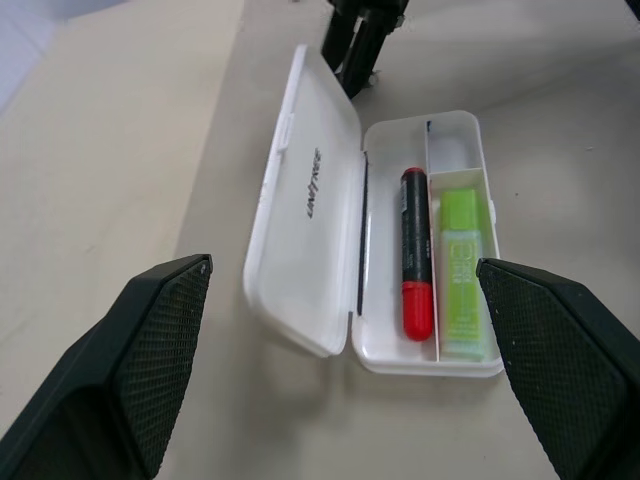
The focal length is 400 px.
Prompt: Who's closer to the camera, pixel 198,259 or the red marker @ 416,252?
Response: Going with pixel 198,259.

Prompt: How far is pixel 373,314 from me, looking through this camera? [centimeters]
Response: 24.9 centimeters or so.

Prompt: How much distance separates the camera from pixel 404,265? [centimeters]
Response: Pixel 404,265 sits about 24.3 centimeters away.

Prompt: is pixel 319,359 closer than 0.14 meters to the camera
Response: nope

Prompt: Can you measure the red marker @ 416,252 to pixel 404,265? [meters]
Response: It comes to 0.011 meters.

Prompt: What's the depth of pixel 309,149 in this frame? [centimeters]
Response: I'd say 24.2 centimeters.

